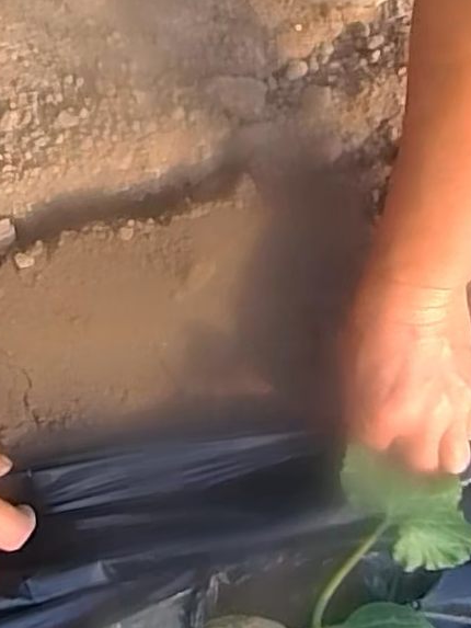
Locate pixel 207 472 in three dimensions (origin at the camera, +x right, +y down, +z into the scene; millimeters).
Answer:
(-18, 103, 462)

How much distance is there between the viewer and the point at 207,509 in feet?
1.491

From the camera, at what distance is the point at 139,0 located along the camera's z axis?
0.466m

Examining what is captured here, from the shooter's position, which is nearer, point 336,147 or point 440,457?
point 440,457

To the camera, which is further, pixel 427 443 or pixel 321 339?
pixel 321 339

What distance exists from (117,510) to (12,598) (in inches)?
3.16

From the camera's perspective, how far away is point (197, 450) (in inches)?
18.37

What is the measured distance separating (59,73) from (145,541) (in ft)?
0.995

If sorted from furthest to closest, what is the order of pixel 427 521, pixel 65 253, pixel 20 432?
1. pixel 20 432
2. pixel 65 253
3. pixel 427 521

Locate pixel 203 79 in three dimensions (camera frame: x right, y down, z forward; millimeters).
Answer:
(-21, -148, 445)

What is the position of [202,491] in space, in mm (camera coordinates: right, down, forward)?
(-22, 115, 459)

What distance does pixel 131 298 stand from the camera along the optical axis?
43.9 cm

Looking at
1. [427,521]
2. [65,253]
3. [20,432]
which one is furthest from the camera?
[20,432]

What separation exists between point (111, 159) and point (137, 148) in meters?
0.018

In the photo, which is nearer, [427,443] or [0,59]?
[427,443]

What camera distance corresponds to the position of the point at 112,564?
1.363 ft

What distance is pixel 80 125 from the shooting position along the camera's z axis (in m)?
0.436

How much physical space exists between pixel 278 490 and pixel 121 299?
15.5 cm

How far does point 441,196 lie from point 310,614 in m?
0.246

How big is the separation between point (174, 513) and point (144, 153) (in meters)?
0.229

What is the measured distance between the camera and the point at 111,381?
46.3 centimetres

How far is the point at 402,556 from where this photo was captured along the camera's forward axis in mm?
375

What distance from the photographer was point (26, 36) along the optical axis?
45.5 centimetres
